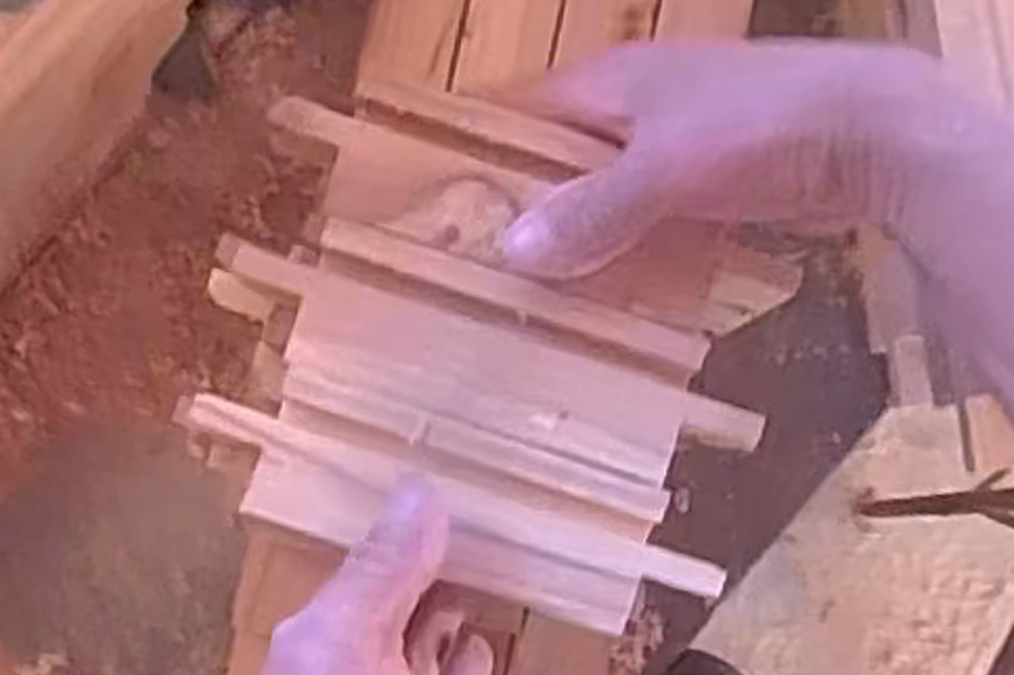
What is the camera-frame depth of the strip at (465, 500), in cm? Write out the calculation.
Opposite edges: (183, 406), (719, 594)
Physical size across the line of sight ≈ 18.4 cm
Size in pixels = √((719 − 183)² + (594 − 406)²) = 568 px
Focal length ≈ 1250 px
Depth = focal length × physical size ÷ size in pixels = 1250 × 18.4 ÷ 568 = 40.5 cm
